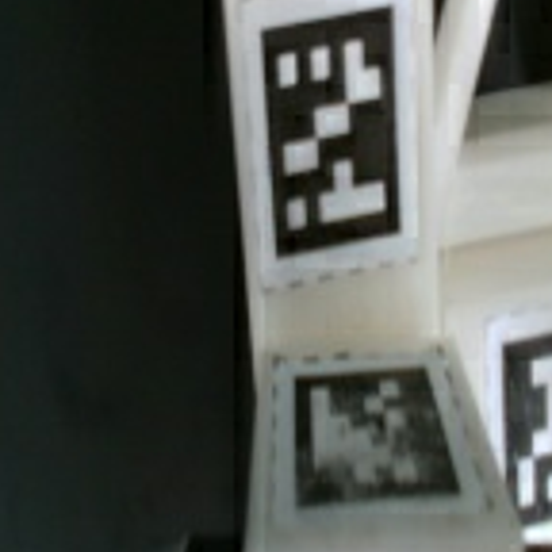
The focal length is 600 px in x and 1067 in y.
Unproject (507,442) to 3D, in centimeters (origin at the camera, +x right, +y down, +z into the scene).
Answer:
(4.0, 1.6, 10.1)

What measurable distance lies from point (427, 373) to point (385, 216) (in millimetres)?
18

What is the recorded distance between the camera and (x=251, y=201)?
94mm

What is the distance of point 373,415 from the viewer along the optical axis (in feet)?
0.251

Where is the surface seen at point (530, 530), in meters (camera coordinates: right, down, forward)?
(0.045, 0.025, 0.103)

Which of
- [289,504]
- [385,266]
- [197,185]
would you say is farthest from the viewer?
[197,185]

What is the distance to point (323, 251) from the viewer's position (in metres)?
0.096

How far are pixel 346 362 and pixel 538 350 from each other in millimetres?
33

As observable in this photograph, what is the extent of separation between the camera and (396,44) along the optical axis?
0.090 meters

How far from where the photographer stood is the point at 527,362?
98mm

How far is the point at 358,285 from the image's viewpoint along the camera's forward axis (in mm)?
96

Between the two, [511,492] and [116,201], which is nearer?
[511,492]

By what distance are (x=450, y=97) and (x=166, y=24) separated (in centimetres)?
10.9

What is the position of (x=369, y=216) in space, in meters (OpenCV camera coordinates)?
(0.015, -0.005, 0.094)

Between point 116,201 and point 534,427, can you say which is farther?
point 116,201

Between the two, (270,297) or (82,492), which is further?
(82,492)

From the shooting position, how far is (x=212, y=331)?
20.2 cm

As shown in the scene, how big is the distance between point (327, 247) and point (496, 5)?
0.365 ft

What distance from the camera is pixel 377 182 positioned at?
0.094m

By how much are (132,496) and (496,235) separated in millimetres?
148

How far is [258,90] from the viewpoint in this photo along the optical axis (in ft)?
0.300

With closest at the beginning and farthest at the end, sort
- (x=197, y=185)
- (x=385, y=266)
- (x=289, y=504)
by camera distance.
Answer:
1. (x=289, y=504)
2. (x=385, y=266)
3. (x=197, y=185)

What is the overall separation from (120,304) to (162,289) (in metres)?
0.014
